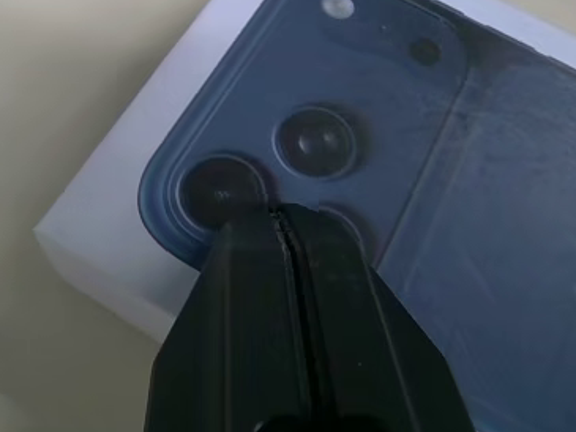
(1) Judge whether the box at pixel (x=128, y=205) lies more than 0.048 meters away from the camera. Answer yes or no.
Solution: Yes.
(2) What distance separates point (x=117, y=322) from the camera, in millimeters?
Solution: 112 millimeters.
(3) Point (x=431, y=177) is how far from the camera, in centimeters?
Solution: 11.2 centimeters.
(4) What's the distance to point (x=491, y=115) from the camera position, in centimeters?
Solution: 12.0 centimeters.
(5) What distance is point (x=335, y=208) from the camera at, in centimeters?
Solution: 10.5 centimeters.
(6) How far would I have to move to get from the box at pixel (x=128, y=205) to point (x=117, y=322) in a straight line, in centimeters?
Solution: 2.6 centimeters.
